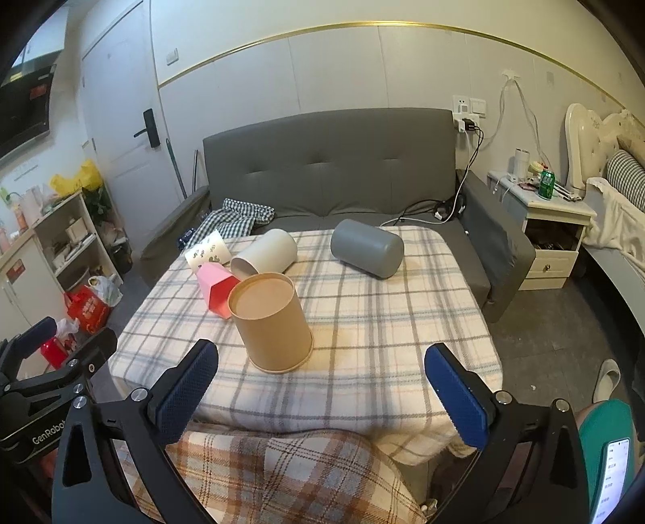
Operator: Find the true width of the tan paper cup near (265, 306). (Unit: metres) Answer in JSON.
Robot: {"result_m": 0.069}
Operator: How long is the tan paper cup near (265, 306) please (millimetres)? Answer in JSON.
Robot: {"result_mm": 114}
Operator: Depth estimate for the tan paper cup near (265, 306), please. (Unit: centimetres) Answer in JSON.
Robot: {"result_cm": 24.2}
